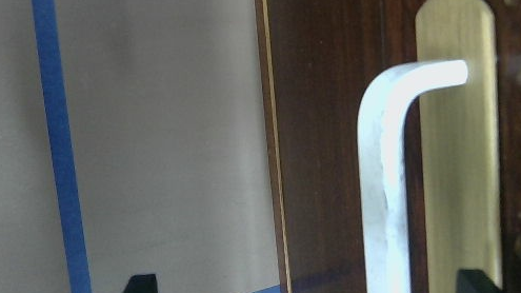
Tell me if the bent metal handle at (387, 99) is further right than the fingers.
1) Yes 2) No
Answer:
1
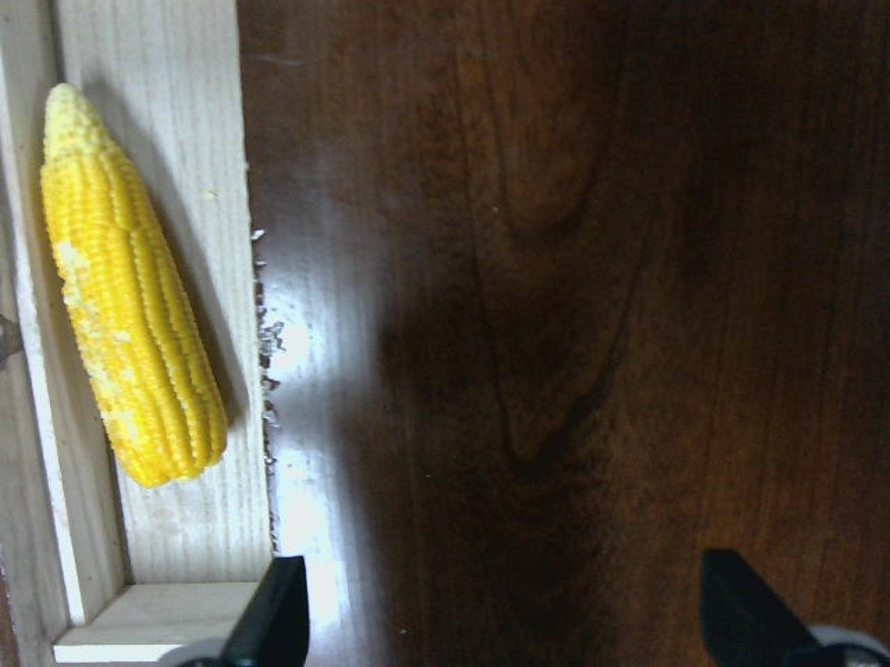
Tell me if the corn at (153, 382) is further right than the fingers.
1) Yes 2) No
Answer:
2
